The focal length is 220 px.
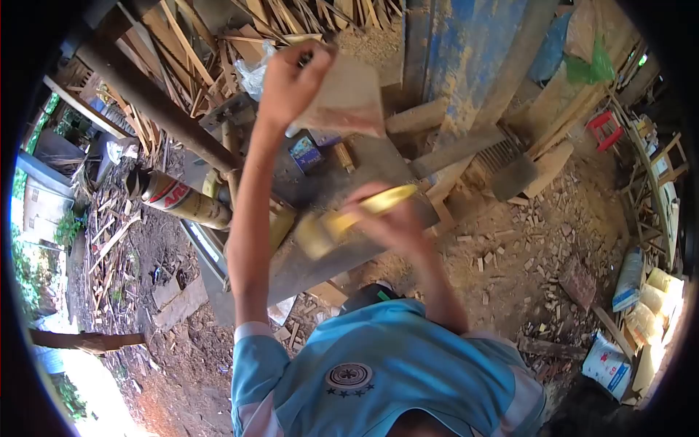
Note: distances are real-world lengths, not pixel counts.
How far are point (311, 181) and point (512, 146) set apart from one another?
29.03 inches

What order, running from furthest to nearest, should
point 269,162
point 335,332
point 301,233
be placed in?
point 335,332 → point 301,233 → point 269,162

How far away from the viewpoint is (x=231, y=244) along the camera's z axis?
0.24 metres

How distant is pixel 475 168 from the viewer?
2.676ft

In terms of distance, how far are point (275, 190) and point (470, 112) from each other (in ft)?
1.69

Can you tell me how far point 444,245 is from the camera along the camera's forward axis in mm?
1247

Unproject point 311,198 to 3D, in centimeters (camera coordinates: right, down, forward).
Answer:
(-9.8, -6.3, 50.4)

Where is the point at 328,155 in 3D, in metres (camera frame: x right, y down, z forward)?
(-0.060, -0.169, 0.519)

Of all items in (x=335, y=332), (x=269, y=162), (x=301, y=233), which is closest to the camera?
(x=269, y=162)

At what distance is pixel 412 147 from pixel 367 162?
1.629 ft

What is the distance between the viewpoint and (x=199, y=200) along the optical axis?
15.35 inches

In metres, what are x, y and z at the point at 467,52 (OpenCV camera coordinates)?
(0.237, -0.362, 0.316)

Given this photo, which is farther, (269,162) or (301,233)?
(301,233)

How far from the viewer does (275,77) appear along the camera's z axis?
6.67 inches

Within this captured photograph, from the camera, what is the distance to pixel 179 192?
32.5 cm

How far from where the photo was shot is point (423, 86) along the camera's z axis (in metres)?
0.62

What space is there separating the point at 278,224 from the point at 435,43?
66.0cm

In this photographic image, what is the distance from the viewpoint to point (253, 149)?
0.662 ft

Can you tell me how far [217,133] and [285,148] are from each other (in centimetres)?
19.1

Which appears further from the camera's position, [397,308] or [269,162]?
[397,308]

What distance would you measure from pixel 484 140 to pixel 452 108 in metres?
0.12

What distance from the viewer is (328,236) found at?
1.032 feet

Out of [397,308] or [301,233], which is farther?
[397,308]
